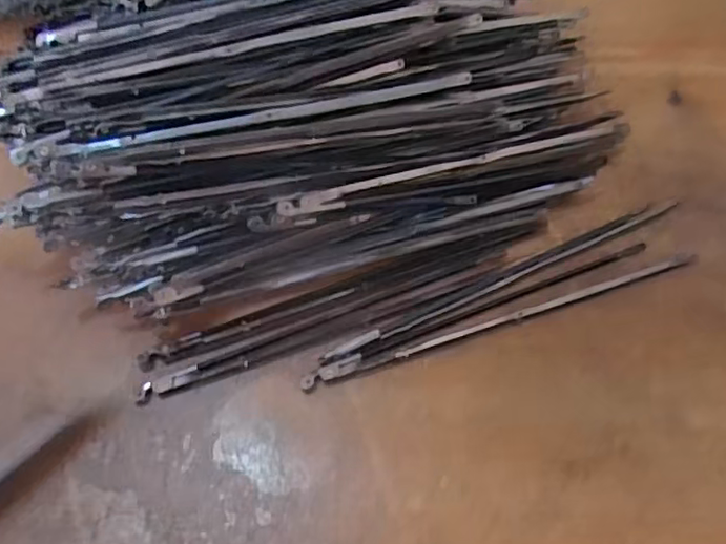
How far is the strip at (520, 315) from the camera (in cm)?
29.0
